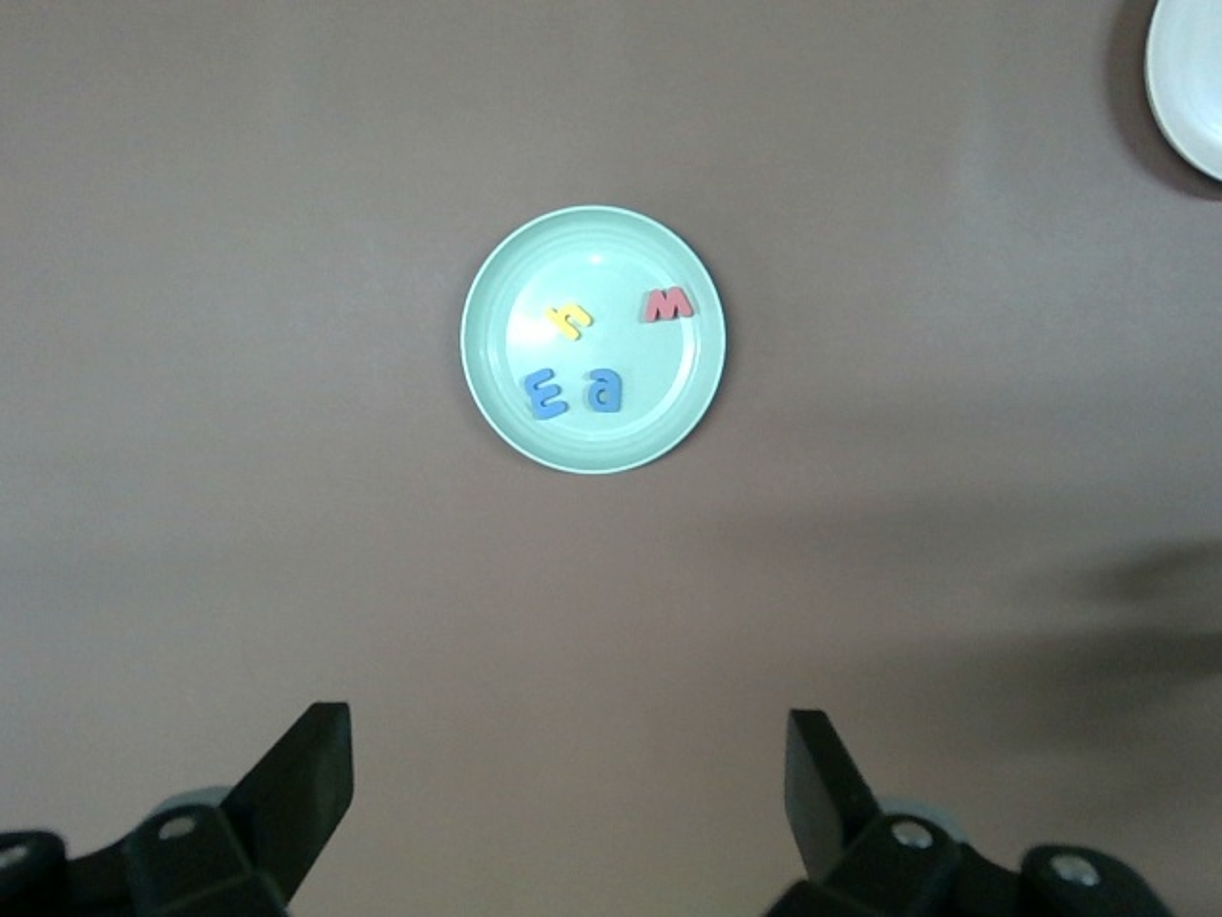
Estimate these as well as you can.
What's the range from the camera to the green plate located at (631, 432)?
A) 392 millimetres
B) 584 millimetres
B)
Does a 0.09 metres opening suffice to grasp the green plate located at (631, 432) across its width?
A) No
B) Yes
A)
